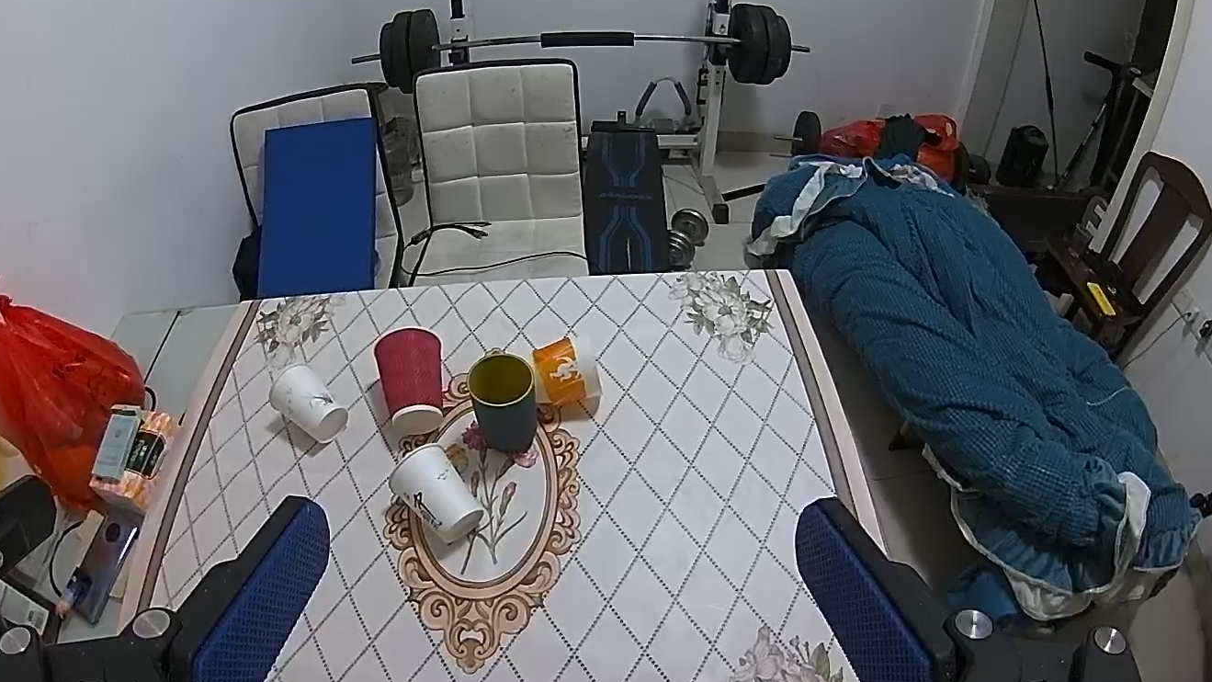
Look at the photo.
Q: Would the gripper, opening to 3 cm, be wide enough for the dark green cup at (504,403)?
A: no
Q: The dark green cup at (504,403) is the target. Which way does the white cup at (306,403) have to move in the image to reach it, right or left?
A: right
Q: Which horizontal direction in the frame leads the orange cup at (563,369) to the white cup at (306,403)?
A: left
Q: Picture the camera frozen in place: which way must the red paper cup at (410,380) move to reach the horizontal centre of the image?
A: right
